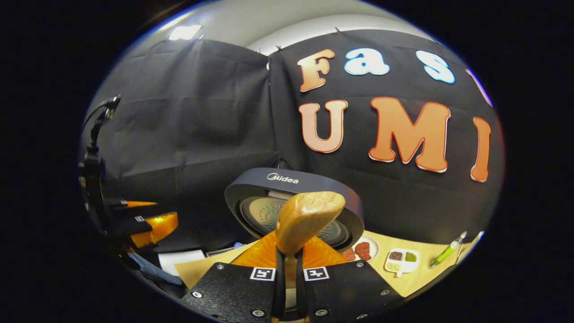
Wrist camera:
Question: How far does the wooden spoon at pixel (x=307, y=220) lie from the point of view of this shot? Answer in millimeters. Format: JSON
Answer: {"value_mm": 76}

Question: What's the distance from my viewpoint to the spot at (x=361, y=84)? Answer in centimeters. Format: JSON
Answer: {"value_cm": 51.2}

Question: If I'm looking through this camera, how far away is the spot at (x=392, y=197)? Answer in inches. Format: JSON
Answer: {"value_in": 20.4}

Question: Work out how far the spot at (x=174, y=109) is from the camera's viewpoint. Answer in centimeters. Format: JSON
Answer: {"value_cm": 55.0}

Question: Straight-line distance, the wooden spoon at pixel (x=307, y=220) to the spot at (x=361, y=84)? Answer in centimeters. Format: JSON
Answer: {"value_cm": 71.9}

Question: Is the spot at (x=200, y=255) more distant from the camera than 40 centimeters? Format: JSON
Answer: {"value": true}

